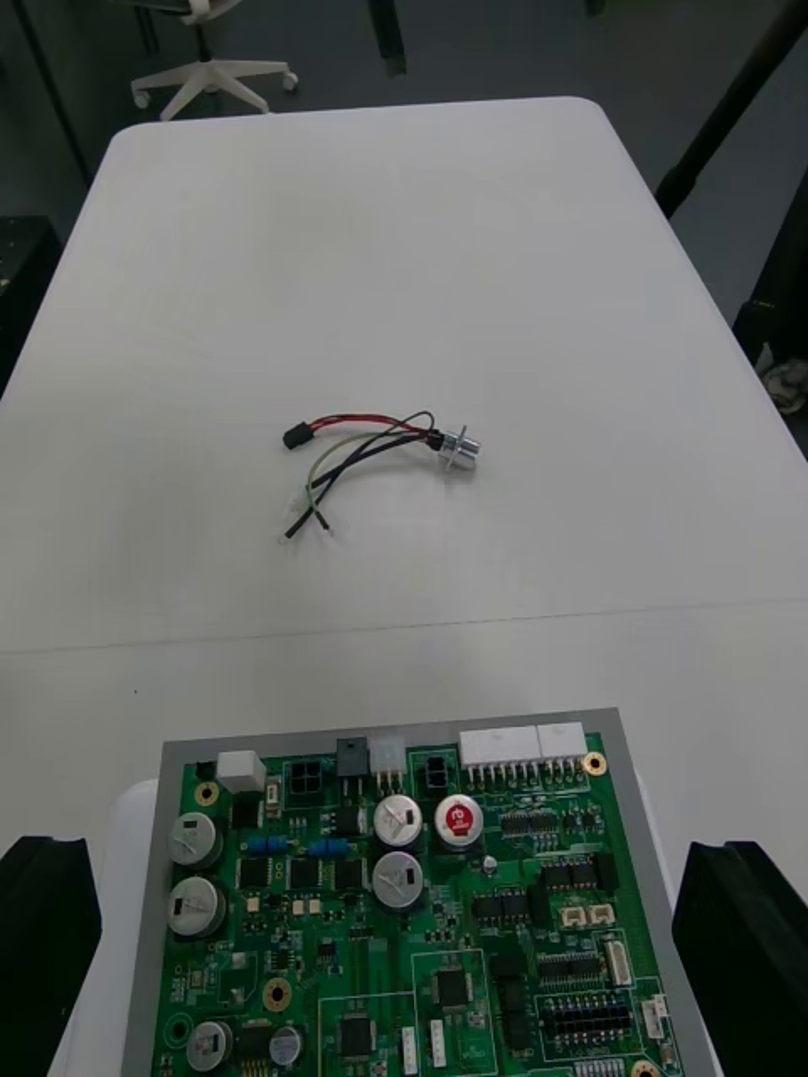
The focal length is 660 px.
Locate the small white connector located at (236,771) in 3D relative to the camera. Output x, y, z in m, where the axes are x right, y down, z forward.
(-0.059, 0.087, 0.247)
